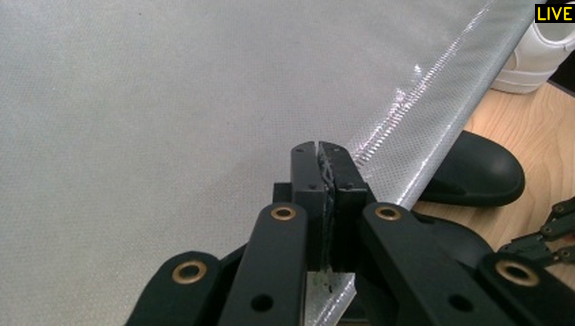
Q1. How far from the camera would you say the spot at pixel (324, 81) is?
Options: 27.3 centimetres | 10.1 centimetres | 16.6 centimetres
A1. 16.6 centimetres

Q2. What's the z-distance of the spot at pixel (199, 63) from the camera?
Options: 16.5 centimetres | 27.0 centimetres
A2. 16.5 centimetres

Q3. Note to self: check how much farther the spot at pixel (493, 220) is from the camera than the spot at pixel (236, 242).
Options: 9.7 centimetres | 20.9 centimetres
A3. 20.9 centimetres

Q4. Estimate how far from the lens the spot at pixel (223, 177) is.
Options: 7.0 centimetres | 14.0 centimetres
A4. 14.0 centimetres

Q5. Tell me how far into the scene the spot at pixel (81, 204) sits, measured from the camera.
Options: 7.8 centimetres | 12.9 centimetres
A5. 12.9 centimetres

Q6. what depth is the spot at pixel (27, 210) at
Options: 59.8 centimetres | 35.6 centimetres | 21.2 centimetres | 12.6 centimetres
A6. 12.6 centimetres

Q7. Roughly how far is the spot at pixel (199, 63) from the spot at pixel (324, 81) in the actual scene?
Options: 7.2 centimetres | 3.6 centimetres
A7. 7.2 centimetres

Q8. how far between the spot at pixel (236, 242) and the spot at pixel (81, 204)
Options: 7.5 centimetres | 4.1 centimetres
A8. 7.5 centimetres

